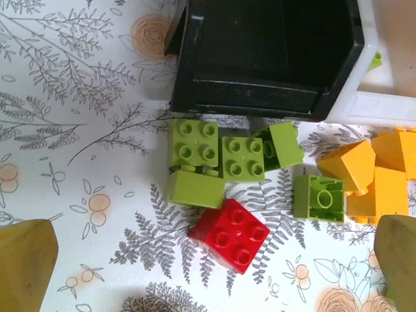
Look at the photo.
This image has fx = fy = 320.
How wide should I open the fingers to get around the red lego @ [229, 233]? 30 millimetres
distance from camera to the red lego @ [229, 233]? 190 millimetres
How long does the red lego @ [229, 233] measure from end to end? 44 millimetres
